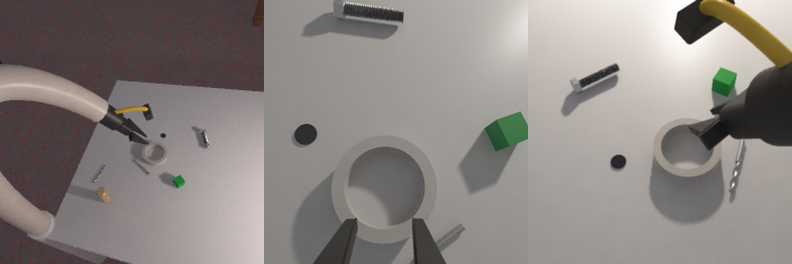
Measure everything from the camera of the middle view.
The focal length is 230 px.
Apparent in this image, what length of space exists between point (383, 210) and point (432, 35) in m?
0.224

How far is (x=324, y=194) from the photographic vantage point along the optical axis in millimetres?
231

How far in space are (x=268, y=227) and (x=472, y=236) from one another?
0.201 metres

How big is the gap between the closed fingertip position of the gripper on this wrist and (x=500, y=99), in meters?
0.220

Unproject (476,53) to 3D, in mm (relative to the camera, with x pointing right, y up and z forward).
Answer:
(104, 102, 290)

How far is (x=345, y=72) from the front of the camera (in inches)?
10.71

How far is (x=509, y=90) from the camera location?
0.277m

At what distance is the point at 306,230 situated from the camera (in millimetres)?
221

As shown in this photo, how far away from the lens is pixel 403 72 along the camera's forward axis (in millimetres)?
276

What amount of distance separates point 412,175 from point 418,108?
0.255 ft

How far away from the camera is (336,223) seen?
22.4 centimetres

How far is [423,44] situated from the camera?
289 millimetres

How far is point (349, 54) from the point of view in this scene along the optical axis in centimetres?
27.9

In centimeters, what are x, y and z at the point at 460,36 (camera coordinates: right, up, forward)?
(8.4, 12.6, 29.6)

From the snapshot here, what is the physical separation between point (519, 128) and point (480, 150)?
47 mm

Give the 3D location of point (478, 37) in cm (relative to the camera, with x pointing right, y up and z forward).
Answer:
(11.0, 12.6, 29.7)

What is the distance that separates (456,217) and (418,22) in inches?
9.65

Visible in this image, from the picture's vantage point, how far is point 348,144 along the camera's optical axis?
0.247 m

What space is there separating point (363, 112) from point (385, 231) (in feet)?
0.420
